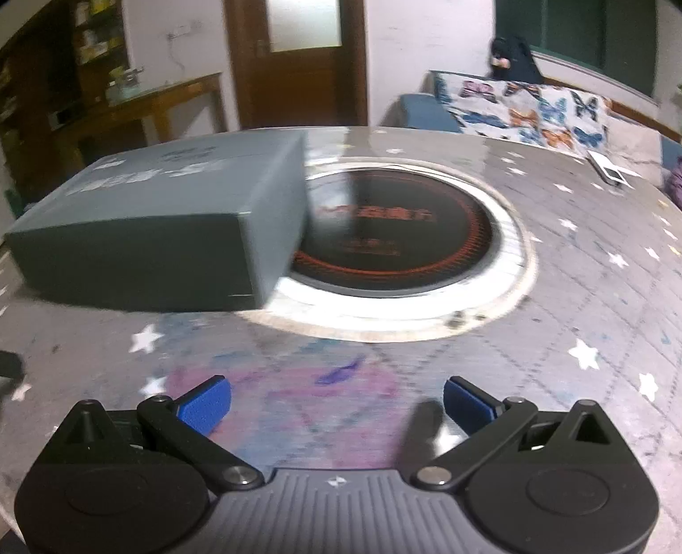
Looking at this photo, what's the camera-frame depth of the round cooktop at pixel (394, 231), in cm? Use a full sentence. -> Looking through the camera, the round cooktop at pixel (394, 231) is about 28.9 centimetres away.
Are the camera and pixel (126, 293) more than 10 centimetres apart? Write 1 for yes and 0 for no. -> 1
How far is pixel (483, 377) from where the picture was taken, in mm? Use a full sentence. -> Measured from the camera, pixel (483, 377) is 164 millimetres away.
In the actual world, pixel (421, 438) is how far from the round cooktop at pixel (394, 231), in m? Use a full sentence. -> A straight line from pixel (421, 438) to the round cooktop at pixel (394, 231) would be 0.190 metres long.
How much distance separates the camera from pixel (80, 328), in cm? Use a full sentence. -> From the viewpoint of this photo, pixel (80, 328) is 20.1 centimetres away.
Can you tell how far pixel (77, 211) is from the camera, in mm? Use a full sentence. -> Relative to the camera, pixel (77, 211) sits at a depth of 196 millimetres.
